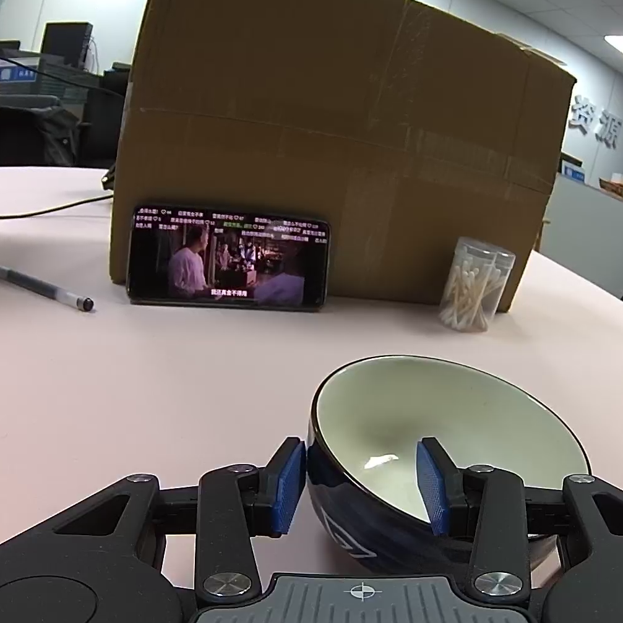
Work out whether the pen or the bowl at column 375, row 408 is the more distant one. Answer in a sentence. -> The pen lies farther out.
What's the grasp width for the phone in millimetres? Answer in a sentence. -> It measures about 75 millimetres.
I'm wondering how far the bowl at column 375, row 408 is from the pen at column 21, row 279. Answer in millimetres. Tell me briefly. -> Straight line: 311 millimetres.
Give the depth of the phone relative to the camera. Answer in millimetres. Tell me briefly. -> Somewhere near 334 millimetres.
